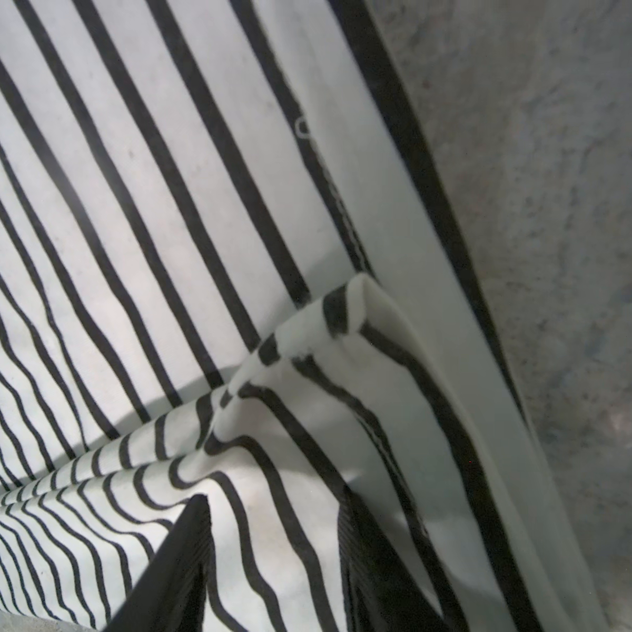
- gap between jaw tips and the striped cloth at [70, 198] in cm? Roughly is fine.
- The Euclidean distance from the gripper fingertips to the striped cloth at [70, 198] is 10 centimeters.
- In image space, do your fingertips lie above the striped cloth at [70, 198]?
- No.
